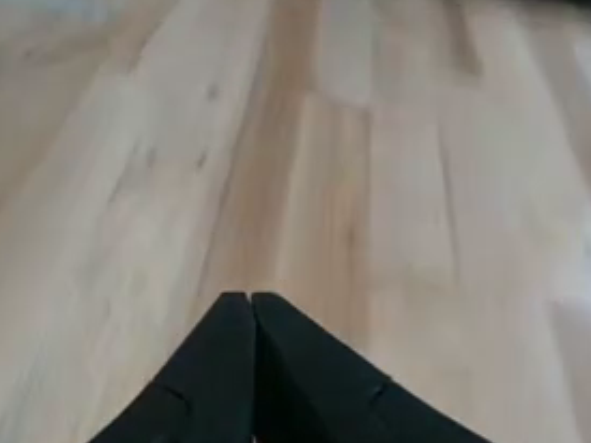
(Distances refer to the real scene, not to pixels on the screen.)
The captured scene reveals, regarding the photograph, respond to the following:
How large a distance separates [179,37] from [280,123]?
0.404 ft

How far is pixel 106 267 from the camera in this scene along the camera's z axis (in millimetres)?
317

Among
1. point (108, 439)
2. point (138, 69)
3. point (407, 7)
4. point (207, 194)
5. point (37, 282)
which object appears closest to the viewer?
point (108, 439)

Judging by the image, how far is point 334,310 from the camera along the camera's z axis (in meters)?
0.339

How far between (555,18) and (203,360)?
779mm

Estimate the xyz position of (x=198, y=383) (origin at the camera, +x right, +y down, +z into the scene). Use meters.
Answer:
(-0.010, 0.017, 0.074)

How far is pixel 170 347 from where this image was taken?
0.962 feet

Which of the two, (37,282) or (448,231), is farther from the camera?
(448,231)

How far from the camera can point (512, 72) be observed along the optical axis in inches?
24.64

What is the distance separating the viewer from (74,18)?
1.656 ft

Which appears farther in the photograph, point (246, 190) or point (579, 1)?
point (579, 1)

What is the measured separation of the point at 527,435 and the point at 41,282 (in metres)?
0.220

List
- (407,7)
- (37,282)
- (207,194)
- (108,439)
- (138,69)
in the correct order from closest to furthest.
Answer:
(108,439), (37,282), (207,194), (138,69), (407,7)

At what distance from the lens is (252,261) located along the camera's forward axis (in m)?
0.350

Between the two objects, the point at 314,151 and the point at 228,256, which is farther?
the point at 314,151

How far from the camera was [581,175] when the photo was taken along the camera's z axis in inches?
20.10

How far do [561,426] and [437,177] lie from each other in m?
0.181

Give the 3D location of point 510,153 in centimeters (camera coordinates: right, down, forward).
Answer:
(14.6, -4.7, 51.0)

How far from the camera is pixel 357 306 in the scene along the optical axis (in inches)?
13.66

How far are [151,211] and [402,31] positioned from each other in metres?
0.366

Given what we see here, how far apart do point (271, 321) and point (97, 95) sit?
14.59 inches

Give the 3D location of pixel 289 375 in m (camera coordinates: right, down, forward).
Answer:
(-0.001, 0.017, 0.080)

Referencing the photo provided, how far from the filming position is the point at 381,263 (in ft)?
1.238
